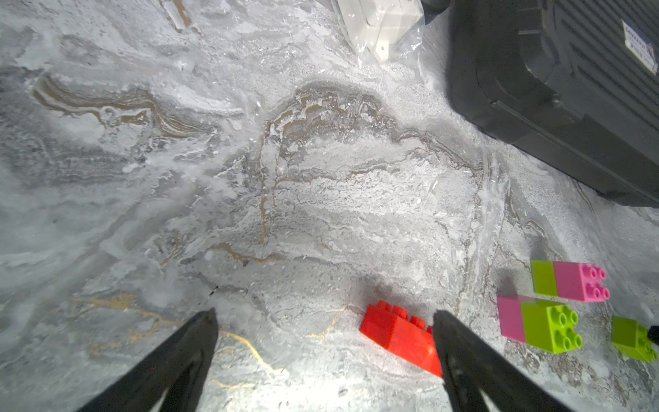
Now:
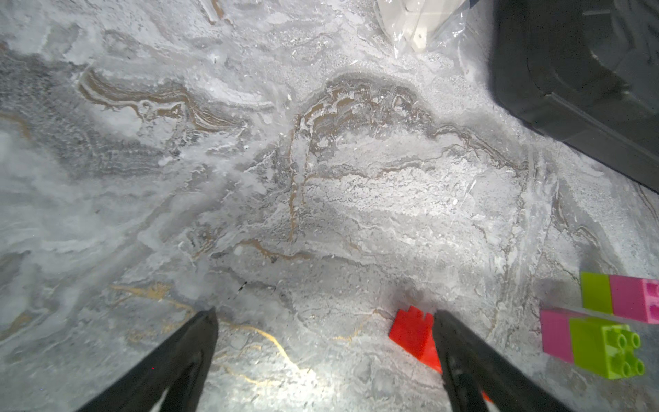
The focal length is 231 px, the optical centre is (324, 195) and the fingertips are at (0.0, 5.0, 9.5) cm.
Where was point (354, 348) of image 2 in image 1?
[327, 344]
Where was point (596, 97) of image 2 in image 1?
[533, 105]
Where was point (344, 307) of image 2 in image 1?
[316, 306]
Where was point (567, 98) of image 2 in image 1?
[511, 106]
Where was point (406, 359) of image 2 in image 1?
[377, 351]
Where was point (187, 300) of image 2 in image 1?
[155, 308]
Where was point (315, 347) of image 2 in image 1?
[289, 346]
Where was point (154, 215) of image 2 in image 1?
[118, 222]
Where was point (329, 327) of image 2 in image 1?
[302, 326]
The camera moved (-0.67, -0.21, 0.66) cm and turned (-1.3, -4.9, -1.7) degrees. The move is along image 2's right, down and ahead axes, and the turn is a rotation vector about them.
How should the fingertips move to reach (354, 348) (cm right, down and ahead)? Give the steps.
In image 1: (327, 344)
Lens distortion: small
With the camera's turn undone = (327, 344) rotated by (1.3, 4.9, 1.7) degrees = (342, 338)
Disparity in x = 342 - 354 = -12 px
Pixels from centre = 342 - 324 = 18 px
Depth = (focal length * move right - pixels from centre * move ahead) / disparity = (231 * (-0.67) - 18 * 0.66) / (-12) = (-154.77 - 11.88) / (-12) = -166.65 / (-12) = 13.9 cm
Right of the camera ~ 1.8 cm
Down from the camera ~ 8.7 cm
From the fingertips = (right, down, depth) - fingertips = (1.8, 8.7, 13.9) - (0.0, 5.0, 9.5) = (1.8, 3.7, 4.4) cm
Would closing now pinch that exact spot? no
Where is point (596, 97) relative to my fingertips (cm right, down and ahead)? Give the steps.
In image 1: (533, 105)
Lens distortion: small, but non-square pixels can throw off triangulation
Estimated depth ~ 16.9 cm
Right of the camera ~ 20.0 cm
Down from the camera ~ -6.7 cm
From the fingertips = (right, down, depth) - fingertips = (20.0, -6.7, 16.9) - (0.0, 5.0, 9.5) = (20.0, -11.7, 7.4) cm
Would closing now pinch that exact spot? no
